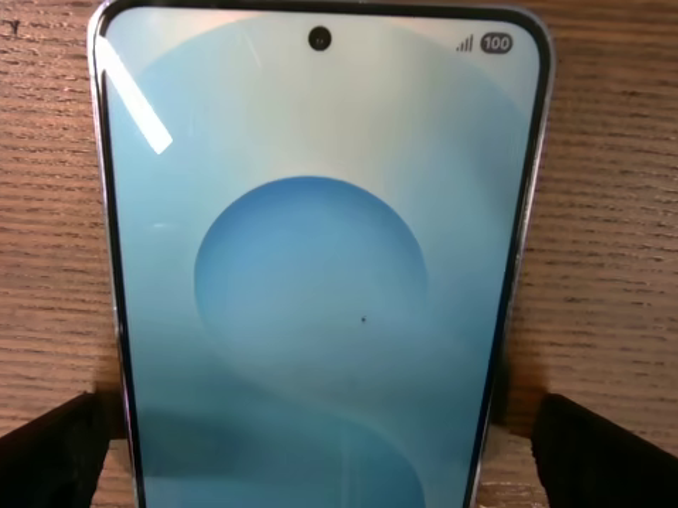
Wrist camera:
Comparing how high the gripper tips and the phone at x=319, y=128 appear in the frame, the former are lower.
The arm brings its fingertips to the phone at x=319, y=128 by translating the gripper 0.0 inches to the left, 2.3 inches up and 0.3 inches forward.
